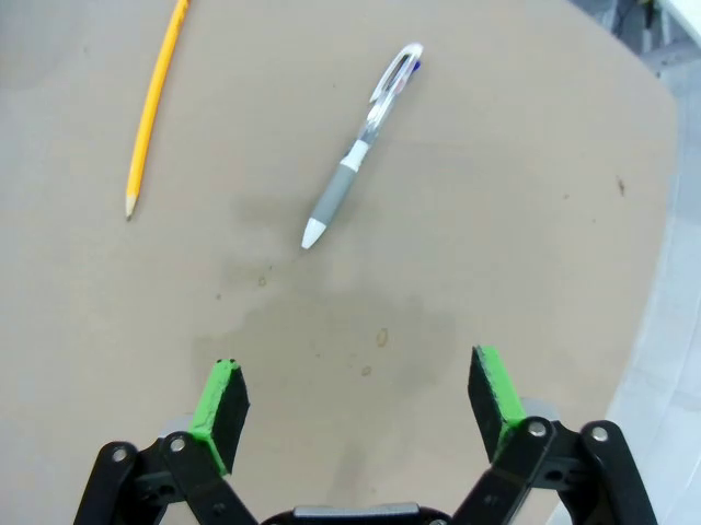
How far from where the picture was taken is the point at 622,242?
266 millimetres

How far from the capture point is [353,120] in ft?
0.722

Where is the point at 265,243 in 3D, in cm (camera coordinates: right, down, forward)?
(-4.7, -1.5, 21.6)

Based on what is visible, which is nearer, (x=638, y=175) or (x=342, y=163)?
(x=342, y=163)

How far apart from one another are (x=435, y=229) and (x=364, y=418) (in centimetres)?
12.4

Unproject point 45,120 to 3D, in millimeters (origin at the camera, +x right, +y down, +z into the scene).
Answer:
(-191, -94, 183)

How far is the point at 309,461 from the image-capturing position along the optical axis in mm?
231

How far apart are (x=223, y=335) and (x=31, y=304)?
0.430ft

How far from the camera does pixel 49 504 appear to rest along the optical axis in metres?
0.197

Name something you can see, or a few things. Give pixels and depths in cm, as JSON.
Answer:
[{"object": "pencil", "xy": [153, 108], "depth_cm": 19.5}, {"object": "pale pen", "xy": [355, 165], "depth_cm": 21.5}]

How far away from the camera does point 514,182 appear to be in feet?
0.794

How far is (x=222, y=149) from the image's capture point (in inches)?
8.17

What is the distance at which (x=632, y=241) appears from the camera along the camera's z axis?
0.879 feet

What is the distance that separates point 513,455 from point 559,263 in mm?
210

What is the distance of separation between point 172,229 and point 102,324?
0.072 meters

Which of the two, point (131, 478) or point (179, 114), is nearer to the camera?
point (131, 478)

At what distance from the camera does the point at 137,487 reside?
0.259ft

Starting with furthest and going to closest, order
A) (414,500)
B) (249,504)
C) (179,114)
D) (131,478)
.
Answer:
(414,500), (249,504), (179,114), (131,478)
